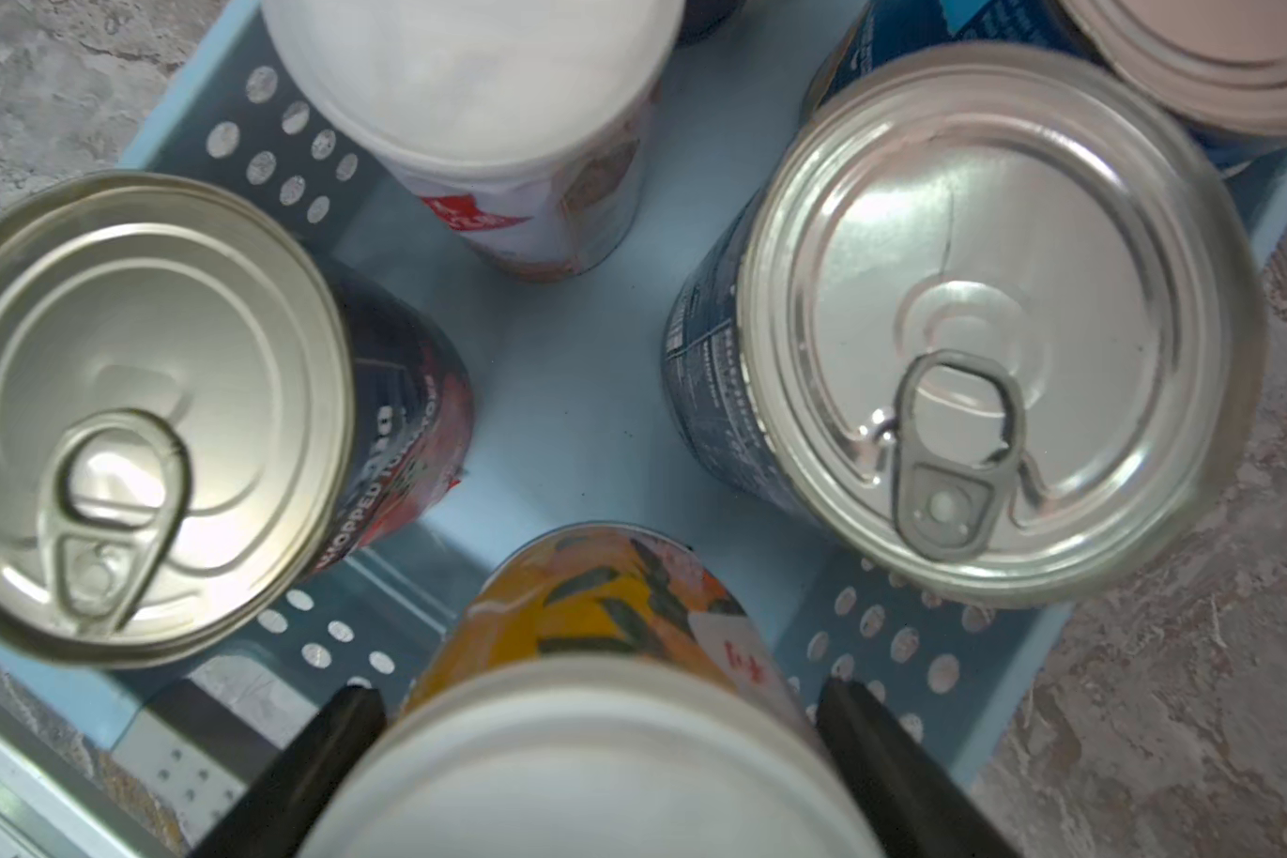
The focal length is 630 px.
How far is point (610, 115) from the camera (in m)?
0.10
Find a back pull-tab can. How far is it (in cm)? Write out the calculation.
Position in the image: (950, 496)
Endpoints: (895, 453), (1020, 457)
Apparent size = sqrt((1020 - 895)**2 + (457 - 453)**2) = 125 px
Physical size ~ 2.0 cm
Depth = focal length * physical size / apparent size = 630 * 2.0 / 125 = 10.1 cm
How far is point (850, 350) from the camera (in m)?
0.10
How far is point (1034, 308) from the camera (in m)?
0.10
